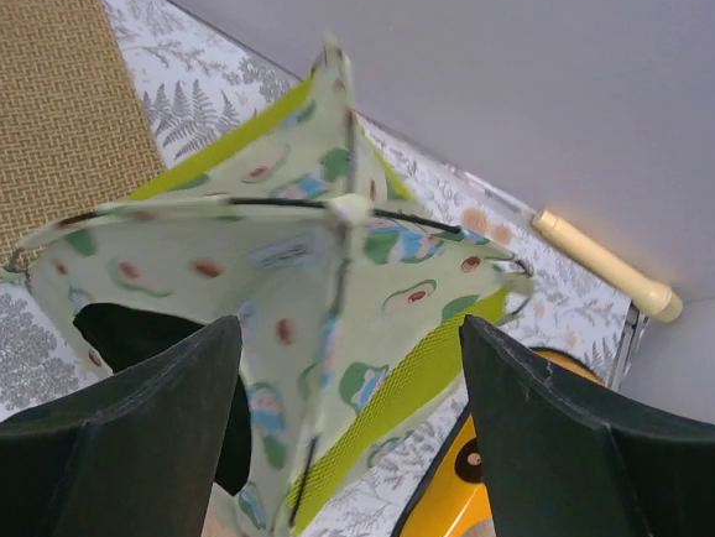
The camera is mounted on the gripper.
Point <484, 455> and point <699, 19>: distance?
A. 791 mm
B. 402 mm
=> B
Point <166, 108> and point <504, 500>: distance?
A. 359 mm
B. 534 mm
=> B
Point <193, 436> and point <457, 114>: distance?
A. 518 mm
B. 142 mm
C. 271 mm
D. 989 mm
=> A
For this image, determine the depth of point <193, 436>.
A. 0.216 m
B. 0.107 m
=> B
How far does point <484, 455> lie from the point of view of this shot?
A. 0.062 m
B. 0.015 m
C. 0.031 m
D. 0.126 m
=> D
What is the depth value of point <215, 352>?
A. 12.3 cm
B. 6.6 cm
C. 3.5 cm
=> A
